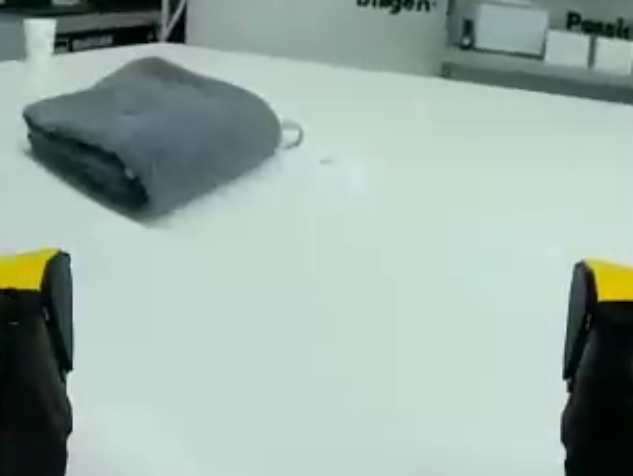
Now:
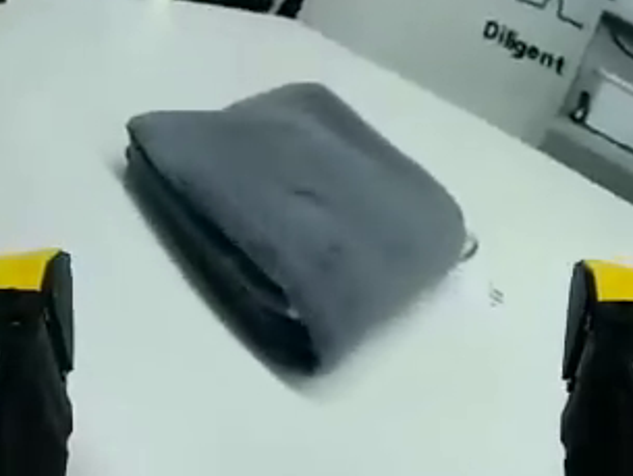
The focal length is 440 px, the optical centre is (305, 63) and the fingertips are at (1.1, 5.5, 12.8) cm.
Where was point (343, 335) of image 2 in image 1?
[178, 188]
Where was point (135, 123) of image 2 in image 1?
[28, 111]
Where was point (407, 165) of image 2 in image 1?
[219, 85]
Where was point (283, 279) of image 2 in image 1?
[121, 155]
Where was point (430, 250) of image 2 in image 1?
[251, 135]
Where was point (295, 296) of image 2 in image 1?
[130, 162]
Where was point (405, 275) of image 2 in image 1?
[231, 150]
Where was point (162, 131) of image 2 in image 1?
[44, 108]
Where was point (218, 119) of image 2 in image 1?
[80, 93]
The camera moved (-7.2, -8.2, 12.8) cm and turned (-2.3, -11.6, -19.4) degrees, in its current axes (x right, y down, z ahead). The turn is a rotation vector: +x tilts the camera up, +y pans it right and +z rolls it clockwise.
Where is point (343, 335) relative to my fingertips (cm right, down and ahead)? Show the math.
Match in image 1: (178, 188)
Lens distortion: too large to triangulate
Estimated depth: about 17.0 cm
Right of the camera: about 1.7 cm
Down from the camera: about 12.2 cm
Offset = (right, down, depth) - fingertips = (1.7, 12.2, 17.0) - (1.1, 5.5, 12.8) = (0.6, 6.7, 4.2) cm
Between the fingers? no
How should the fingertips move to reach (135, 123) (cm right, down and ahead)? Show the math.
Match in image 1: (28, 111)
Lens distortion: too large to triangulate
Estimated depth: about 25.8 cm
Right of the camera: about -10.6 cm
Down from the camera: about 3.8 cm
Offset = (right, down, depth) - fingertips = (-10.6, 3.8, 25.8) - (1.1, 5.5, 12.8) = (-11.7, -1.7, 13.0) cm
Between the fingers? no
